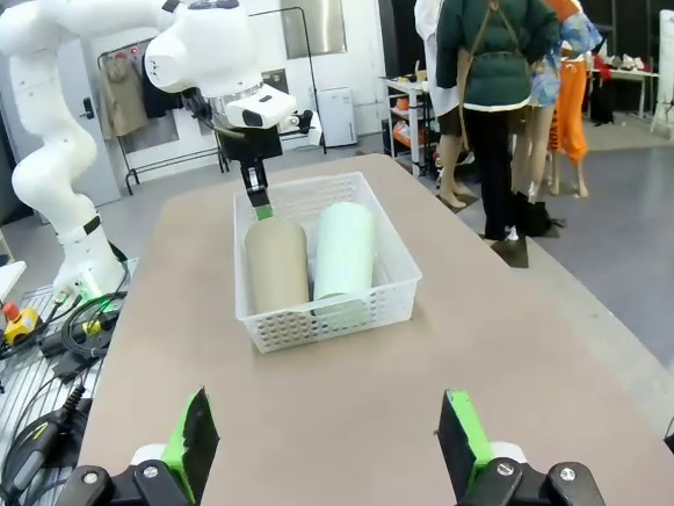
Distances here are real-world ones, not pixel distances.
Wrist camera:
What's the distance between pixel (130,205) and pixel (392,443)? Roughly is fine. 12 feet
what depth is pixel (569,419) at
Roughly is fine. 1 foot
Report the depth difference of pixel (652,48) with respect to pixel (581,277). Roughly is fine. 7 feet
How far away does pixel (130,205) sit from the point where this was shot? Roughly is fine. 12 feet
Pixel (652,48) and pixel (266,462): distance? Roughly is fine. 20 feet
What's the distance from my viewpoint to pixel (572,201)? Roughly is fine. 8 feet
Determine the distance from pixel (581,277) to pixel (569,419). Roughly is fine. 6 feet
